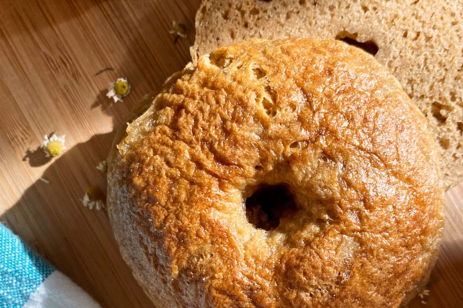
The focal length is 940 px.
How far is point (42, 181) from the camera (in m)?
0.32
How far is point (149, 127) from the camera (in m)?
0.28
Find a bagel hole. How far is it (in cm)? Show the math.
Pixel: (270, 206)
Endpoints: (246, 217), (293, 195)
Apparent span = sqrt((293 - 246)^2 + (217 - 195)^2) = 52 px
Physical span ≈ 1.6 cm
Depth = focal length * physical span / apparent span = 940 * 1.6 / 52 = 28.9 cm
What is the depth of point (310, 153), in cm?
26.9
